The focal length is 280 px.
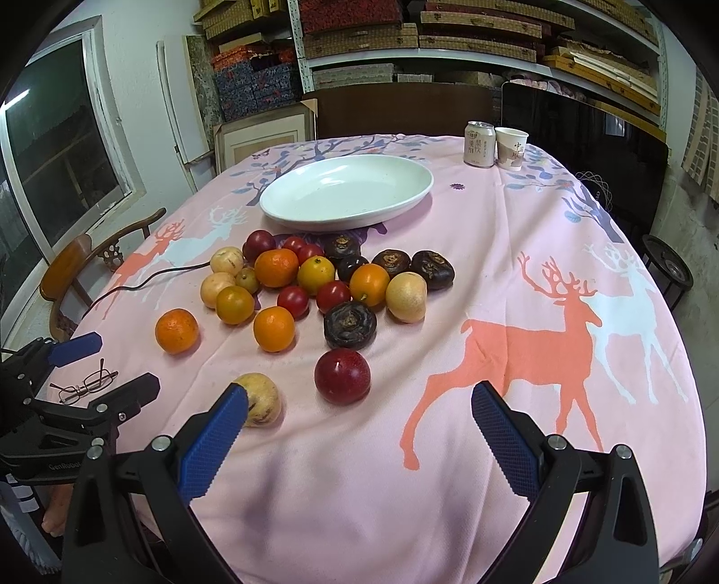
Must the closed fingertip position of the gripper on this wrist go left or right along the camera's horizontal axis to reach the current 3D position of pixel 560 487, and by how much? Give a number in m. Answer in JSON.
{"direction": "right", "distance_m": 0.049}

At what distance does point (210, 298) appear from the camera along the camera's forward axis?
0.259m

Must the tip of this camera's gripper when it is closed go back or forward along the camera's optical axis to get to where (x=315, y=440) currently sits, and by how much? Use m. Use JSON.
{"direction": "forward", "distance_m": 0.032}

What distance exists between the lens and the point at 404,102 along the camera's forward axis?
98.3cm

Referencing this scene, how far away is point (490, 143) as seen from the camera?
43.1cm

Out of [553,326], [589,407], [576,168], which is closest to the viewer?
[589,407]

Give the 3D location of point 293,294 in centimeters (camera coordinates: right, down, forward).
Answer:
(-6.0, -1.1, 23.9)

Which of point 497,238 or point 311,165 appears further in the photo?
point 311,165

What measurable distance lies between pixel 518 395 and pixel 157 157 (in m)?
1.641

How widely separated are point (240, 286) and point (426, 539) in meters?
0.257

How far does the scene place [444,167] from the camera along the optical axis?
47.7cm

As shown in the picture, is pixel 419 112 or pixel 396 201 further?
pixel 419 112

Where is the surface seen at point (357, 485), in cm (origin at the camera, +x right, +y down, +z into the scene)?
(-0.3, 10.6, 14.0)

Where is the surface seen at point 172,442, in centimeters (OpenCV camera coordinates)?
(-5.7, 4.1, 6.2)

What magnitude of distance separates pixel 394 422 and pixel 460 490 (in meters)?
0.063

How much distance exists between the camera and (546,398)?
0.168 metres

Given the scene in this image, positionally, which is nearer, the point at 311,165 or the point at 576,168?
the point at 311,165

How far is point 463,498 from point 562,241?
0.323 m

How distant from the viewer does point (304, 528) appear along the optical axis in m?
0.124

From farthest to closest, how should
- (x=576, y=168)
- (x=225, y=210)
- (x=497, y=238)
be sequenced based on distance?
1. (x=576, y=168)
2. (x=225, y=210)
3. (x=497, y=238)

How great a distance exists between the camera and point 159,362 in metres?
0.228

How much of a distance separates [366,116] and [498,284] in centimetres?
119.7

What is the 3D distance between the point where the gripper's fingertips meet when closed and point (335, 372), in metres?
0.049

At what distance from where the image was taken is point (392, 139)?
1.992 feet

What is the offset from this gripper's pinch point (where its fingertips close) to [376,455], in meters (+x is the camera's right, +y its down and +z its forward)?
(0.008, 0.054, 0.022)

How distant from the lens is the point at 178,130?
1.018 meters

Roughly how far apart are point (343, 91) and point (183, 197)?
3.337 feet
